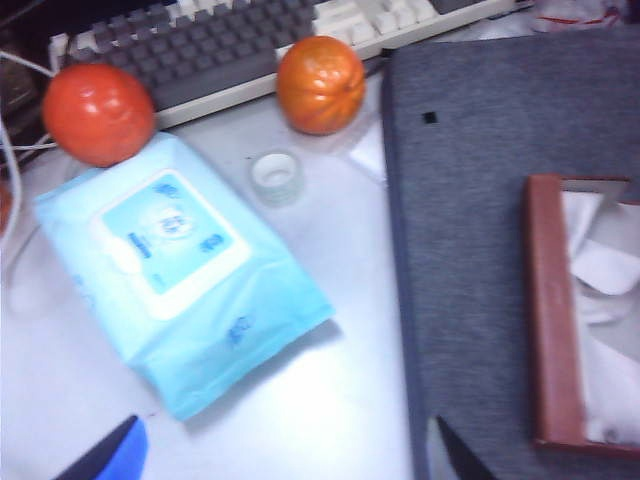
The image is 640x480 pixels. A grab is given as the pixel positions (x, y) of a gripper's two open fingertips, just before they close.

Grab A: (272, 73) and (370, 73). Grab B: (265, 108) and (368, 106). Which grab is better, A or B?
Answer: A

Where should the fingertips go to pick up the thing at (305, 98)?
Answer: [[271, 67], [373, 82]]

